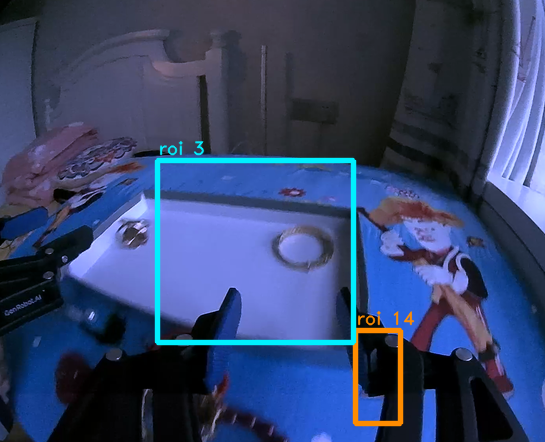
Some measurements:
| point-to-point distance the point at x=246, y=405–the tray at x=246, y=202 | 21.9 cm. |
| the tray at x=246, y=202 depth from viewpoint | 28.9 cm. |
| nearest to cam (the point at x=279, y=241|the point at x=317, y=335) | The point at x=317, y=335. |
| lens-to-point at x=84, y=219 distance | 32.3 cm. |
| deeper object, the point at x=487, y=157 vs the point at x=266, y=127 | The point at x=266, y=127. |
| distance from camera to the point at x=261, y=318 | 18.3 cm. |
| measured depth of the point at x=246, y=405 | 12.3 cm. |
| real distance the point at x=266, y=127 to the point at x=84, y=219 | 77.0 cm. |
